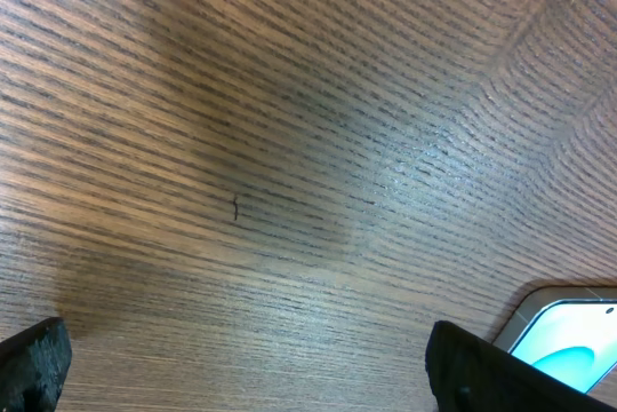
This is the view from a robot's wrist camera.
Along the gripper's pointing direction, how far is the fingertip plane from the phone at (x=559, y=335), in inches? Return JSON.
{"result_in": 1.5}
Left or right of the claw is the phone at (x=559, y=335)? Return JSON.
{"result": "right"}
